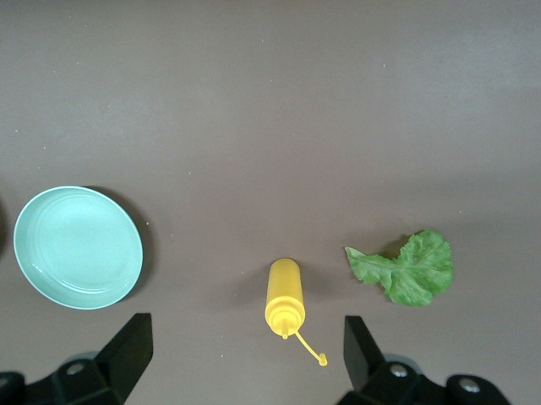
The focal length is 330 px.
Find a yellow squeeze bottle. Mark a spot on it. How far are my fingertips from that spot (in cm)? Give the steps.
Where the fingertips would meet: pixel (250, 322), depth ≈ 16.4 cm
Yellow squeeze bottle: pixel (284, 295), depth ≈ 38.7 cm
Ahead = object depth - fingertip depth = 38.7 - 16.4 = 22.3 cm
Right of the fingertips ≈ 2.5 cm
Down from the fingertips ≈ 4.9 cm
Total distance = √(ahead² + right² + down²) = √(22.3² + 2.5² + 4.9²) = 23.0 cm
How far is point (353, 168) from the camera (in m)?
0.482
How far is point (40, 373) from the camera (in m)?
0.573
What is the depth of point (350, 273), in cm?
51.6
